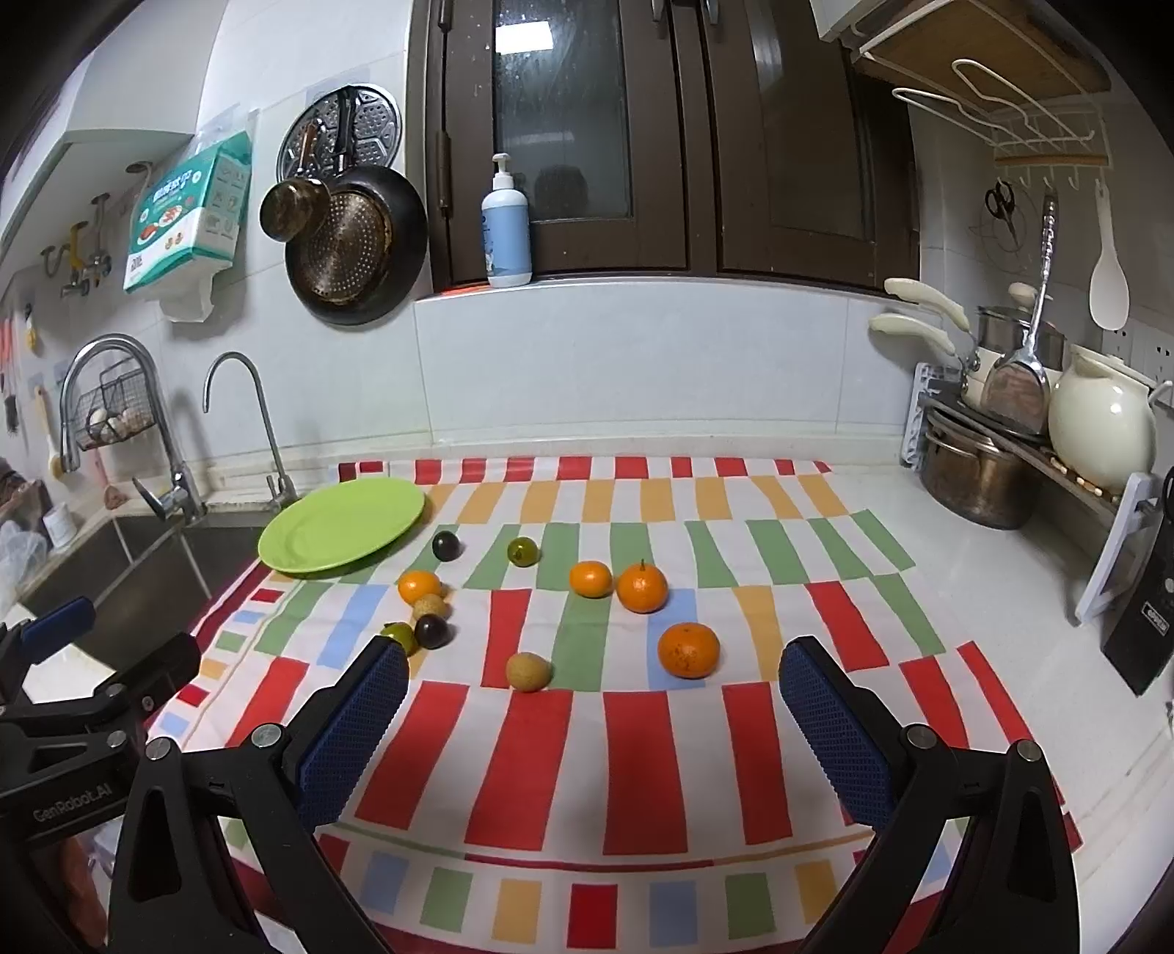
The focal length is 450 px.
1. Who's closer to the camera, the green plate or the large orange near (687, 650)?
I'd say the large orange.
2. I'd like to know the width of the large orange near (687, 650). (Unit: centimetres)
Close to 4.1 centimeters.
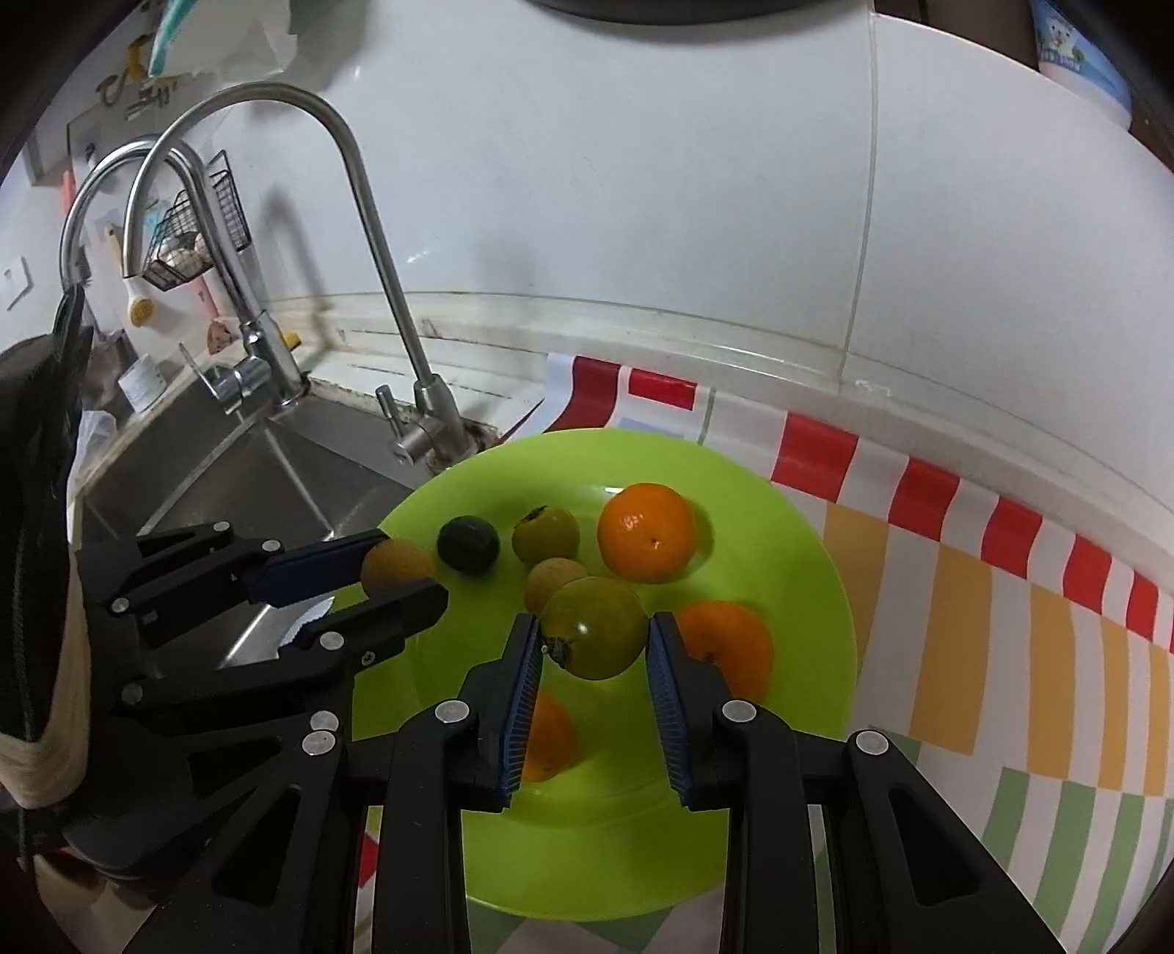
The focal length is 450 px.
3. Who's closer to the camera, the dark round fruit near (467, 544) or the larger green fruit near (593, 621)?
I'd say the larger green fruit.
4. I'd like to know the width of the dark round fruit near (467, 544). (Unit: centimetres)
Close to 2.8 centimeters.
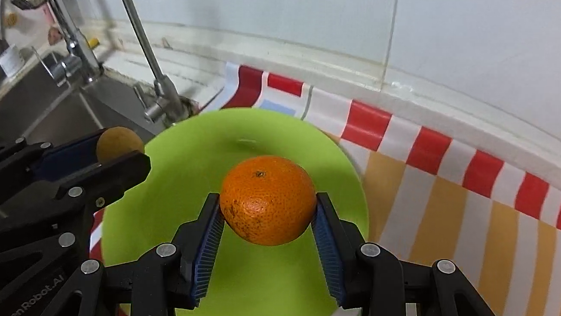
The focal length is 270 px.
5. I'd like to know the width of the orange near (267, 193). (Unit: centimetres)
Close to 3.9 centimeters.
